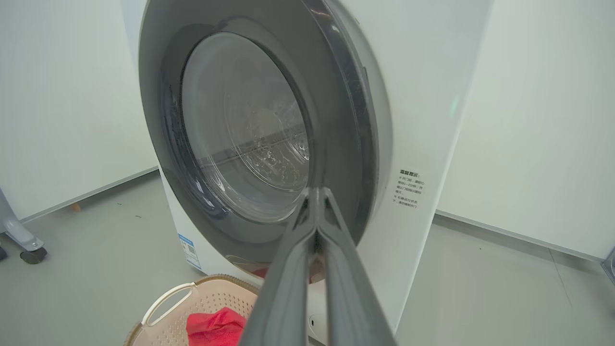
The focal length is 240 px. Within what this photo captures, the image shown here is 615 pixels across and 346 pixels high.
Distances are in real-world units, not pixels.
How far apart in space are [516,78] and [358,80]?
25.50 inches

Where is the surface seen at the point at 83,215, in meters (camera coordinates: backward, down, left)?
(-0.888, 0.100, 0.874)

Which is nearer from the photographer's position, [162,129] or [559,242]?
[162,129]

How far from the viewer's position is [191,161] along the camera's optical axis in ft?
1.463

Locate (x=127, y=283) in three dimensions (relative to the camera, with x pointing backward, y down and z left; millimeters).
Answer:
(-629, 257, 496)

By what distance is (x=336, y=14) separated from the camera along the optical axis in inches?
7.78

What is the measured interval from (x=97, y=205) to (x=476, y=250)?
1.455 m

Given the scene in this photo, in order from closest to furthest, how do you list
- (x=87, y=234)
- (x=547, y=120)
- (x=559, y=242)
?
(x=547, y=120)
(x=559, y=242)
(x=87, y=234)

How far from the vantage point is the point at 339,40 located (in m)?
0.198

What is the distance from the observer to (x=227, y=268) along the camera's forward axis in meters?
0.545

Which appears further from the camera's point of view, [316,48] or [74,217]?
[74,217]

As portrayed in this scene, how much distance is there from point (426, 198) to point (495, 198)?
0.659 m

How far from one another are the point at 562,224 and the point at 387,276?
72.4 cm

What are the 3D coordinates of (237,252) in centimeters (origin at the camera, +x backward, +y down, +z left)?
(-41.9, 11.0, 12.5)

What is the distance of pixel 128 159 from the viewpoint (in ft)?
3.372

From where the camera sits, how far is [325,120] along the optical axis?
0.238 m

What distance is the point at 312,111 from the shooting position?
0.244m

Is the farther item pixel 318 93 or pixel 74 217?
pixel 74 217

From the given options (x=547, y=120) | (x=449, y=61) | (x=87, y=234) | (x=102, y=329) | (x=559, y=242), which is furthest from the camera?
(x=87, y=234)

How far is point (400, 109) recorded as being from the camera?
0.234 meters

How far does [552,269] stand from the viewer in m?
0.691

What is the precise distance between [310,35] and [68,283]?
86.7cm

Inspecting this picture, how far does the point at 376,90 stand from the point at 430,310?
0.588 m
